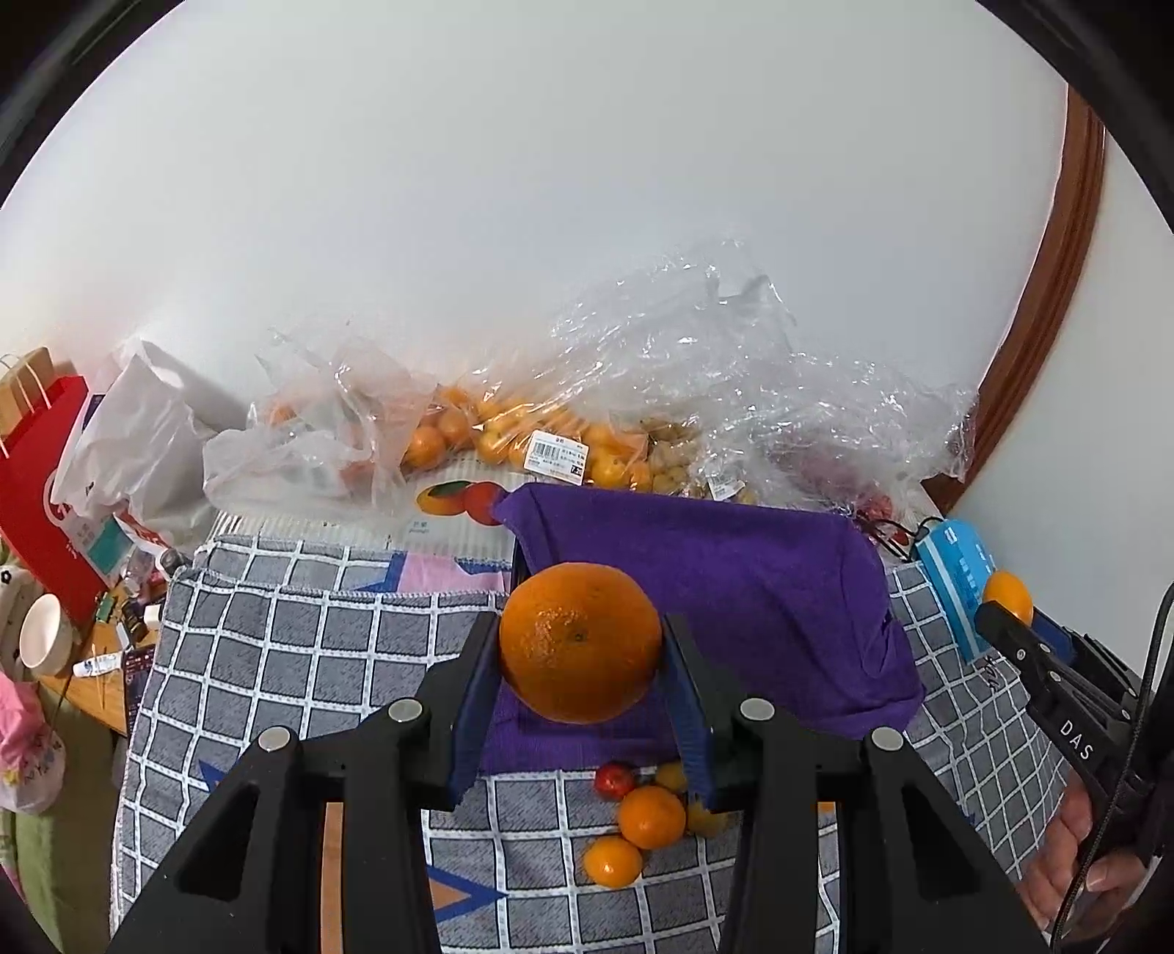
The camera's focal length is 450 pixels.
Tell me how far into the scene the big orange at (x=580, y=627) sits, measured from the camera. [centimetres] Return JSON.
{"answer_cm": 9.8}

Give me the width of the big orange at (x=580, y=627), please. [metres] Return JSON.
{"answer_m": 0.038}

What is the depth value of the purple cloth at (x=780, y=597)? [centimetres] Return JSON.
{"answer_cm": 35.5}

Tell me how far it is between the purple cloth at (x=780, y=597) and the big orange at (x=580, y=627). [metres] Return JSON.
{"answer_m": 0.313}

